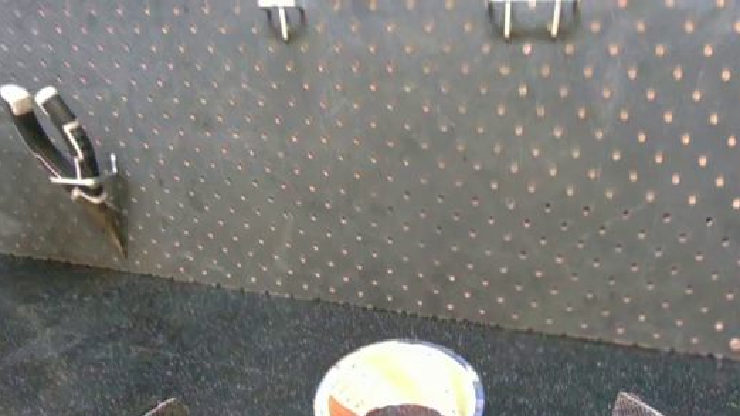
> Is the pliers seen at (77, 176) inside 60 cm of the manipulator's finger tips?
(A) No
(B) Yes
B
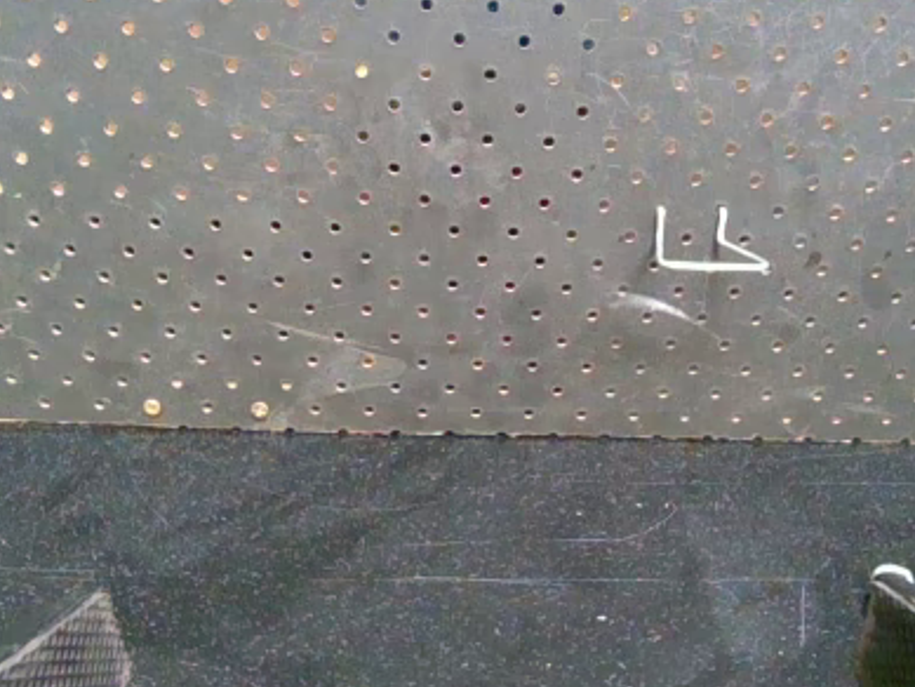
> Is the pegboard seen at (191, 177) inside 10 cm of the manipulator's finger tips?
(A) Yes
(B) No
B
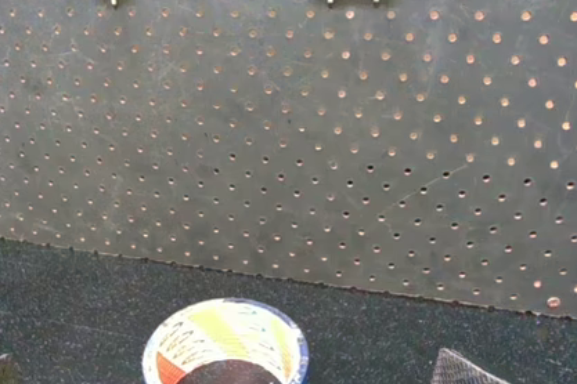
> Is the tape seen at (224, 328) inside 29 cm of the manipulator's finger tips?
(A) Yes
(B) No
A
